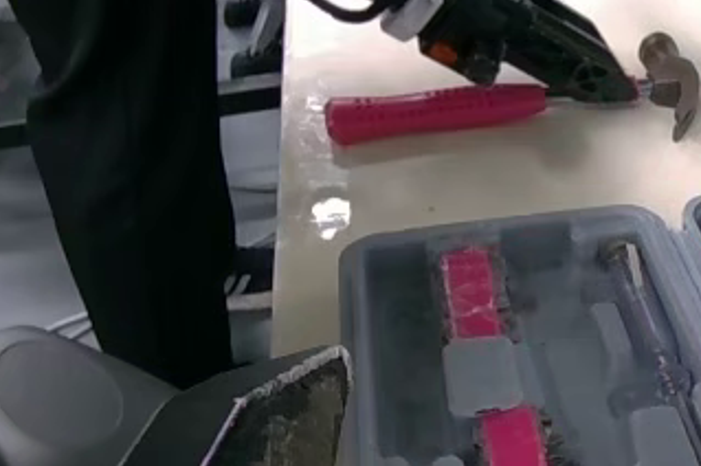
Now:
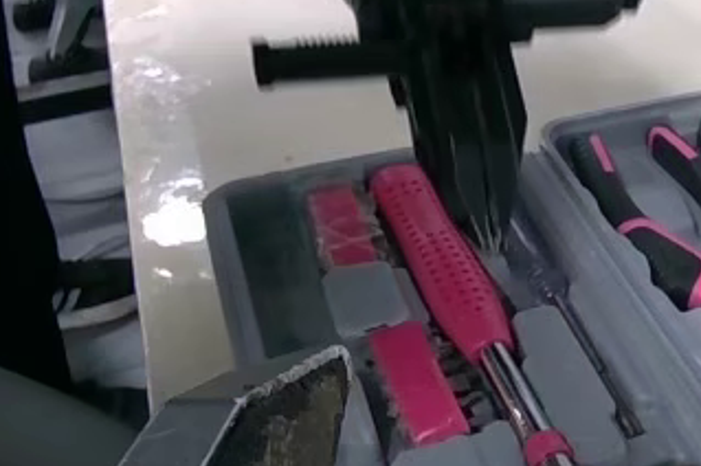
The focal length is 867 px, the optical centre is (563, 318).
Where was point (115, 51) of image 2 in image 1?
[287, 85]
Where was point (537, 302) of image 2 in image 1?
[658, 400]
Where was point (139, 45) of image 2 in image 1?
[309, 80]
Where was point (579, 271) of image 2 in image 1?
out of view
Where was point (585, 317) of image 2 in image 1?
out of view
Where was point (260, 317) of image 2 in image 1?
[378, 381]
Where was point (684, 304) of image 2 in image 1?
out of view
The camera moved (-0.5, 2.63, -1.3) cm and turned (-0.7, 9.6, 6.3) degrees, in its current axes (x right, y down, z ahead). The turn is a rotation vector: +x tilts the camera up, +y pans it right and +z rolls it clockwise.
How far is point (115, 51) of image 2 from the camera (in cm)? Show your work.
In image 1: (287, 85)
Lens distortion: small
Without the rotation = (287, 85) rotated by (0.7, -9.6, -6.3) degrees = (88, 98)
Shift in y = 98 - 51 = 47 px
Pixels from centre = 98 - 318 = -220 px
Depth = (focal length * move down - pixels from centre * move ahead) / shift = (867 * 2.63 - (-220) * (-1.3)) / 47 = (2280.21 - 286) / 47 = 1994.21 / 47 = 42.4 cm
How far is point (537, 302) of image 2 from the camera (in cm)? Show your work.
In image 1: (658, 400)
Lens distortion: small
Without the rotation = (658, 400) rotated by (0.7, -9.6, -6.3) degrees = (520, 386)
Shift in y = 386 - 302 = 84 px
Pixels from centre = 386 - 318 = 68 px
Depth = (focal length * move down - pixels from centre * move ahead) / shift = (867 * 2.63 - 68 * (-1.3)) / 84 = (2280.21 - (-88.4)) / 84 = 2368.61 / 84 = 28.2 cm
